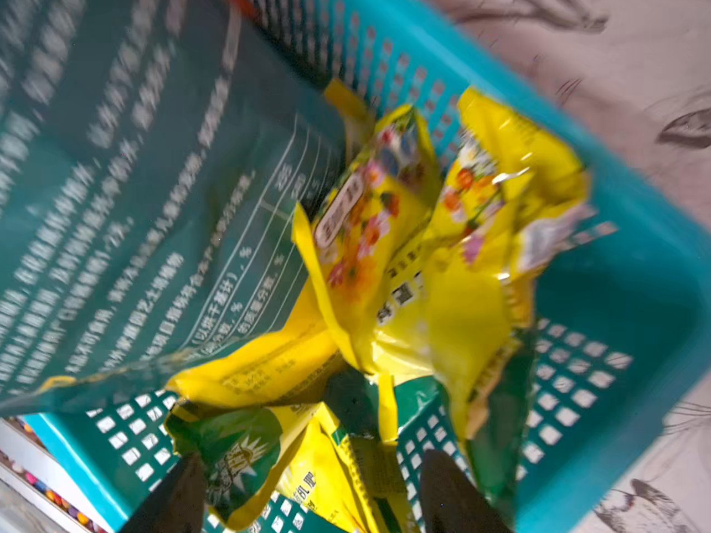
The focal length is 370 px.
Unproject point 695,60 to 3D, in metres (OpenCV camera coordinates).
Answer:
(0.216, -0.124, 0.265)

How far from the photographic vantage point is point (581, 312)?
0.690 feet

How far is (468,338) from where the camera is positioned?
0.458 ft

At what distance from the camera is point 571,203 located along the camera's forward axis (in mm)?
122

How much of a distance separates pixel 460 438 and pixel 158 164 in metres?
0.14

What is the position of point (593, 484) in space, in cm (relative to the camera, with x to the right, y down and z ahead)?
(9.2, 8.0, 15.9)

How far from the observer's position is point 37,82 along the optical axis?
0.267ft

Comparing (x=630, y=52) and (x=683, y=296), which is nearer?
(x=683, y=296)

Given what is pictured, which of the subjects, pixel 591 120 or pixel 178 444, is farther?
pixel 591 120

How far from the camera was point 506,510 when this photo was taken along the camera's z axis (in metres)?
0.16

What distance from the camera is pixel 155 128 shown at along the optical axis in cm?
10.3

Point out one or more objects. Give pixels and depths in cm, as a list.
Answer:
- yellow fertilizer bags [373,259]: 17.3 cm
- teal basket [644,259]: 17.4 cm

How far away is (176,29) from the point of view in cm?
10.3

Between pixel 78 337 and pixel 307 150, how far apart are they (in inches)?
4.22

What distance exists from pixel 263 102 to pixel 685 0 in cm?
30.0

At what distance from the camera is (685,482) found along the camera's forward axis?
259 mm

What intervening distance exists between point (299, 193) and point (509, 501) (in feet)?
0.48

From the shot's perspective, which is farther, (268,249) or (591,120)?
(591,120)
